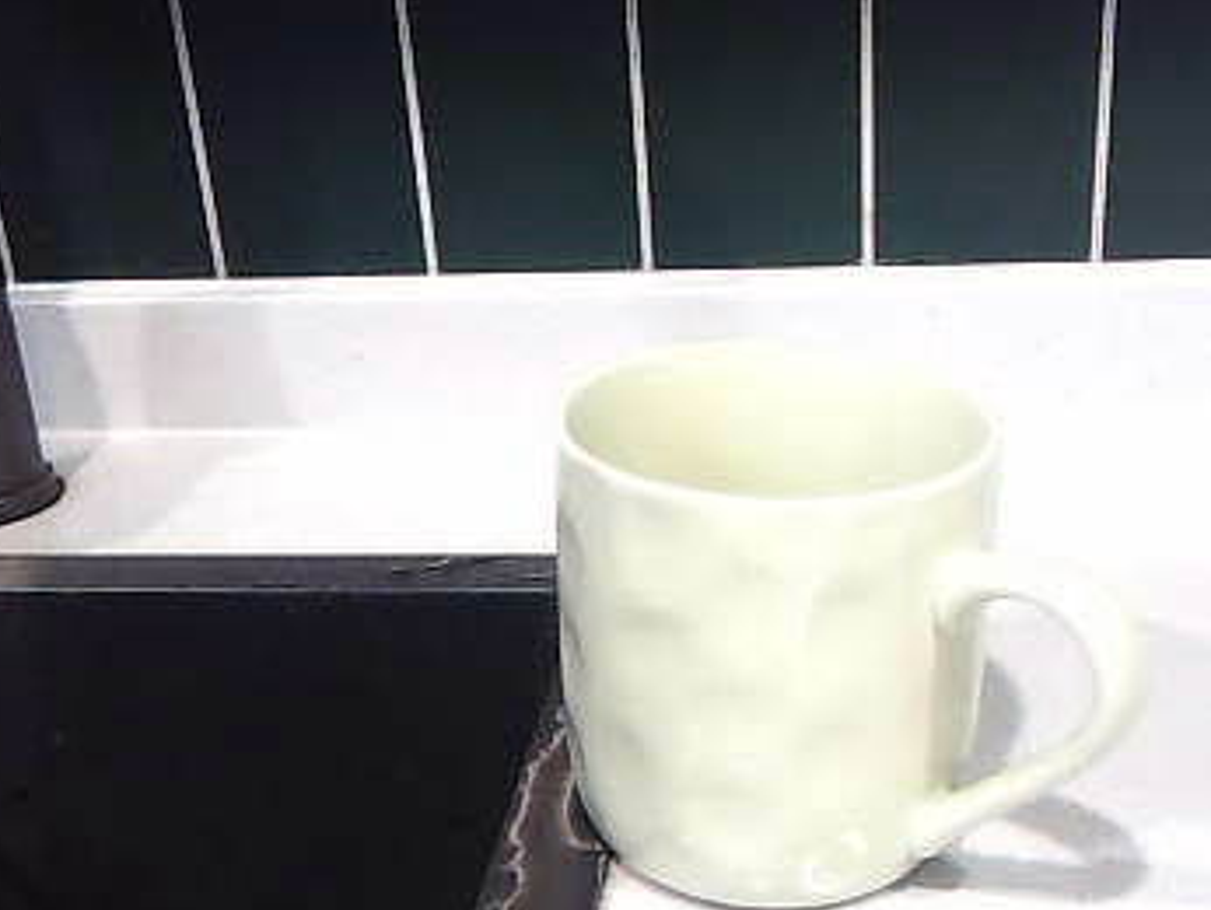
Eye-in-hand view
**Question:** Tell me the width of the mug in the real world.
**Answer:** About 11.1 cm.

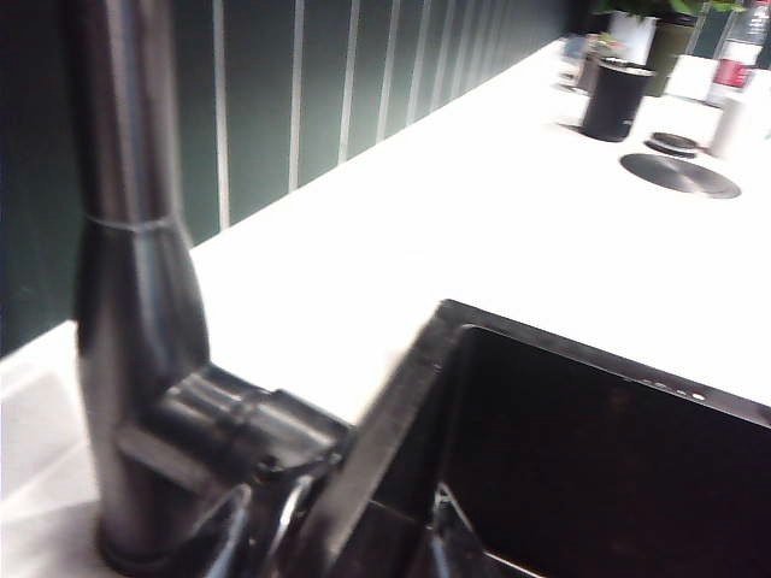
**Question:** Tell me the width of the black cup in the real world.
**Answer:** About 7.3 cm.

